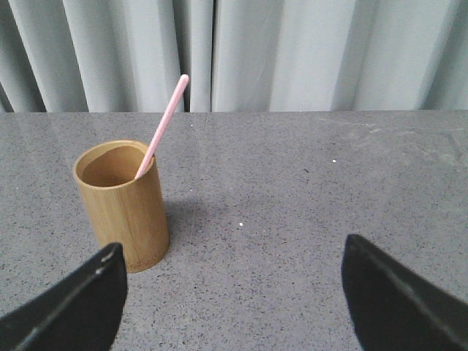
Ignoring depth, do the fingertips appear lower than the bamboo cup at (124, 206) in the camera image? yes
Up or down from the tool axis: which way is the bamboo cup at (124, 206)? down
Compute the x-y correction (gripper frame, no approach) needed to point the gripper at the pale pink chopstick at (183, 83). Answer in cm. 5.0 cm left, 2.6 cm up
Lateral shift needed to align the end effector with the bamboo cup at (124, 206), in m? 0.108 m left
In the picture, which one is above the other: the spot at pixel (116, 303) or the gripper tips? the gripper tips
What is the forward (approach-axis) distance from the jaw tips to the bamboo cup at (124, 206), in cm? 21.4 cm
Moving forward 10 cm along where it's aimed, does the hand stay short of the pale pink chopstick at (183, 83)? yes
